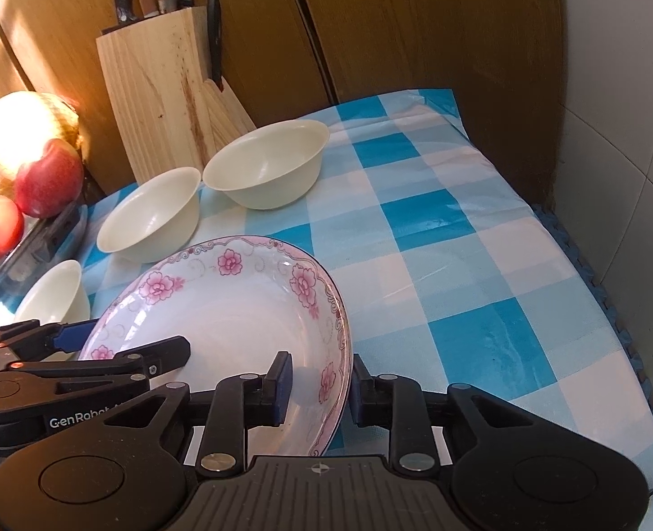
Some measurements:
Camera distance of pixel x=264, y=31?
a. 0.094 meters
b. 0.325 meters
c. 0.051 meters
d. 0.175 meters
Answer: b
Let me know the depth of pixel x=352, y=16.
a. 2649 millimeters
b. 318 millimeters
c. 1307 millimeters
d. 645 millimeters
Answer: b
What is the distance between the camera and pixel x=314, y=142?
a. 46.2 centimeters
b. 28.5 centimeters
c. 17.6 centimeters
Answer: b
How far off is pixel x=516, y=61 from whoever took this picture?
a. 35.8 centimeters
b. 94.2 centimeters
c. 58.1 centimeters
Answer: a
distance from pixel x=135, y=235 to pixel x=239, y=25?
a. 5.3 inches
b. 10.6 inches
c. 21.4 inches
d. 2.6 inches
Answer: b
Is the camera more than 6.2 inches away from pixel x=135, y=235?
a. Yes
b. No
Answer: a
